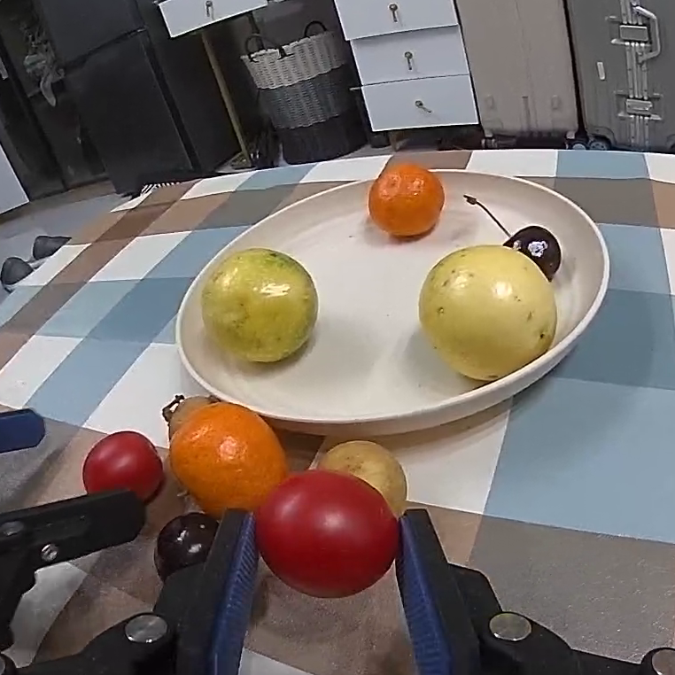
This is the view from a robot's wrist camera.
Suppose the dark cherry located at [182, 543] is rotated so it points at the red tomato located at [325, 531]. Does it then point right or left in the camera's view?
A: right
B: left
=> A
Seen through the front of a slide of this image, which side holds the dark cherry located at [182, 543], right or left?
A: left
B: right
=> A
